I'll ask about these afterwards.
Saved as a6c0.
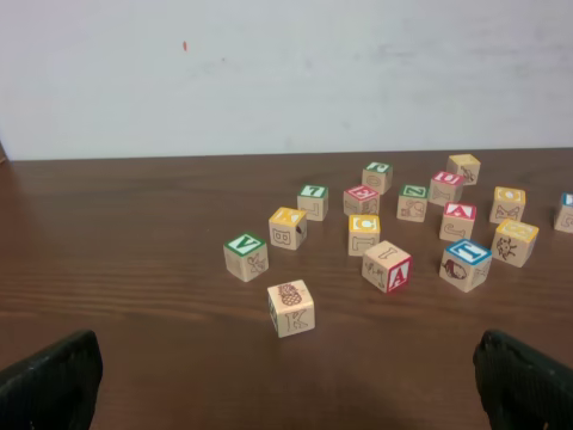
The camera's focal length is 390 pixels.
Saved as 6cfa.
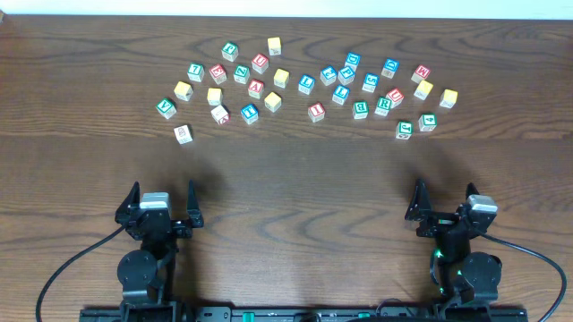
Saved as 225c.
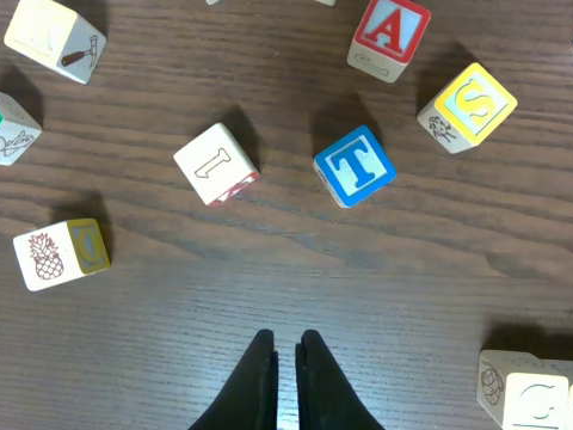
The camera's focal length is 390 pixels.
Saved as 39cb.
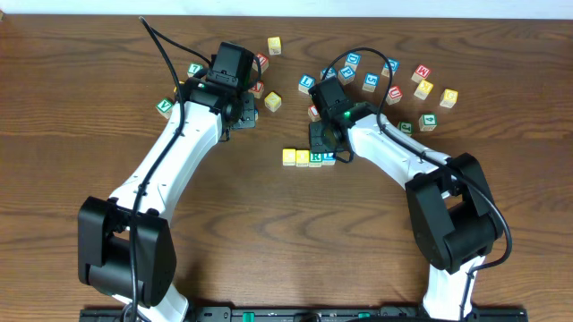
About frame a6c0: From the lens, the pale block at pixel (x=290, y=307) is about 29 cm away.
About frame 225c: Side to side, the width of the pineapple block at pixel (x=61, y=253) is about 3 cm.
